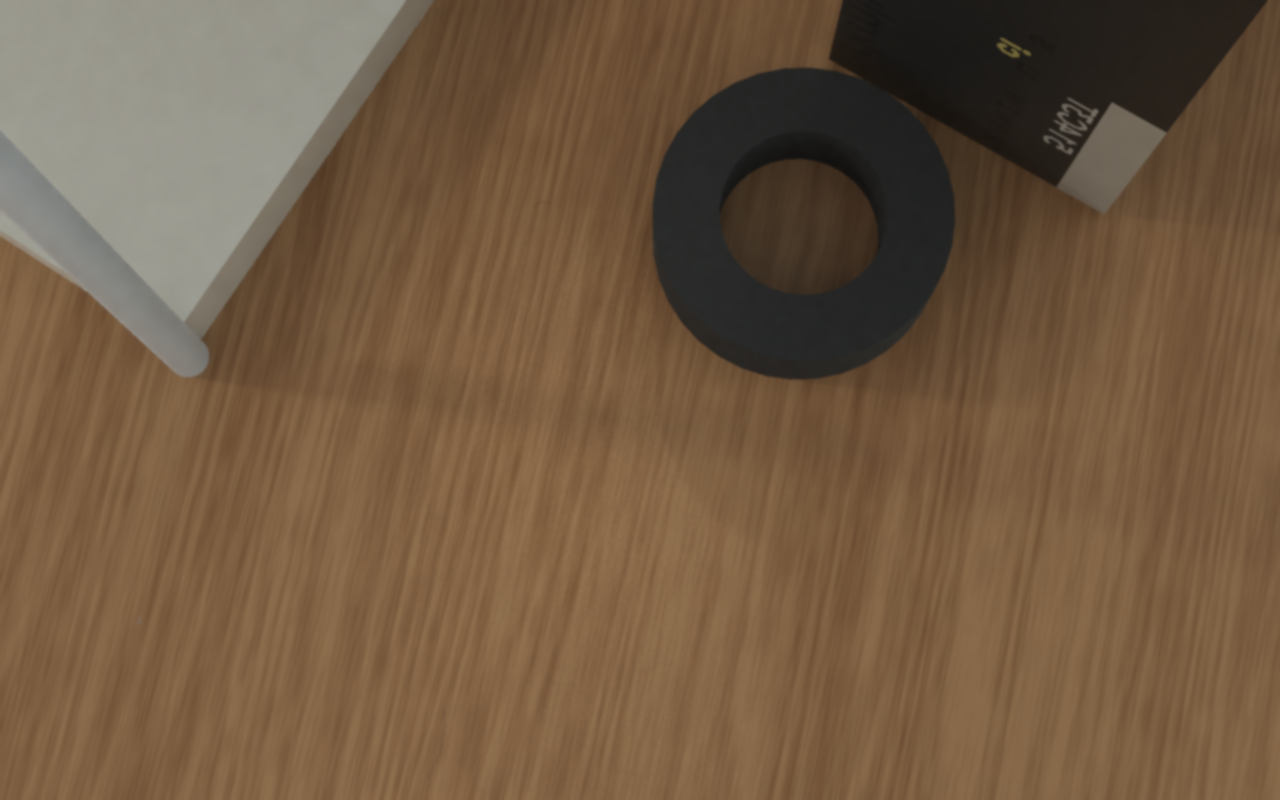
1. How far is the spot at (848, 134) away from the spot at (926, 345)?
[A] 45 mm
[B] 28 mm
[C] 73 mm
A
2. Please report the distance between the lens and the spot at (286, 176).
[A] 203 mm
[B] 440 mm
B
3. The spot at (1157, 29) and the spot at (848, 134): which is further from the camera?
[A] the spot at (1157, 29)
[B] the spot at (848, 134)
B
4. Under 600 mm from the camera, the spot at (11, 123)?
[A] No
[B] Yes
B
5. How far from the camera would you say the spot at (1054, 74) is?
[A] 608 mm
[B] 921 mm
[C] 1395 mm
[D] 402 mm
D
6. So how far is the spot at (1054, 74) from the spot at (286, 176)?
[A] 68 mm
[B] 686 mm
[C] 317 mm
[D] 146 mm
D
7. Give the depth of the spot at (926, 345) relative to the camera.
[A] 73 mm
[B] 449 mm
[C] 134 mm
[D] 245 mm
B
